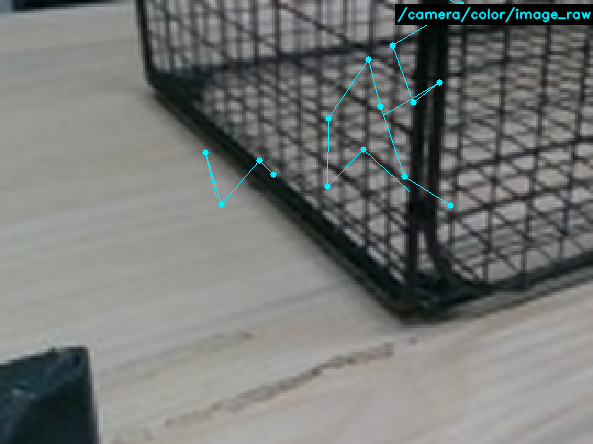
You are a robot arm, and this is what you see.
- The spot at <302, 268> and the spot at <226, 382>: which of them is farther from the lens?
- The spot at <302, 268>.
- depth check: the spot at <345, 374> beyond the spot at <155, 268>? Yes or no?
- No.
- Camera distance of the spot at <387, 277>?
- Roughly 25.9 centimeters.
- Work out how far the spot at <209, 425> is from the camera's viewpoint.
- Roughly 22.0 centimeters.
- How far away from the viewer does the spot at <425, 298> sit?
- Roughly 24.7 centimeters.
